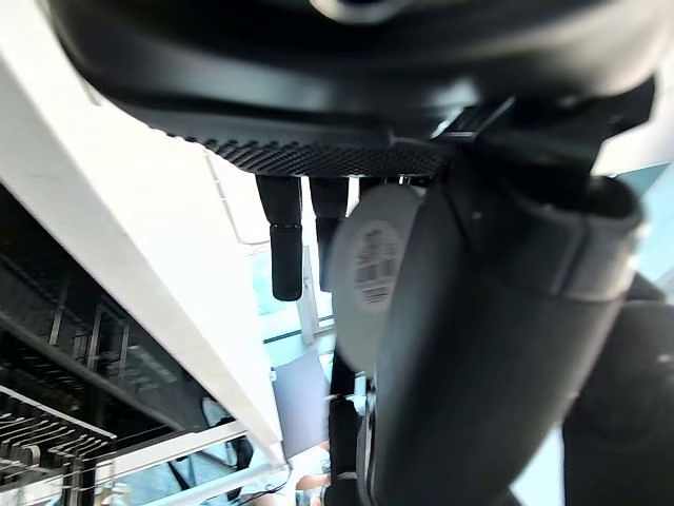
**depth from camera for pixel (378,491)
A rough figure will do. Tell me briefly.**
Depth: 75 mm.

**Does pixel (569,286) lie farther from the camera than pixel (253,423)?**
No

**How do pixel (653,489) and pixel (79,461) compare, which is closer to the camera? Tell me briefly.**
pixel (653,489)

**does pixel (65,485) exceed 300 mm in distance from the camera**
Yes

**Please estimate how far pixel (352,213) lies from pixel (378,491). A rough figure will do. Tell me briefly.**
About 81 mm, straight-line.

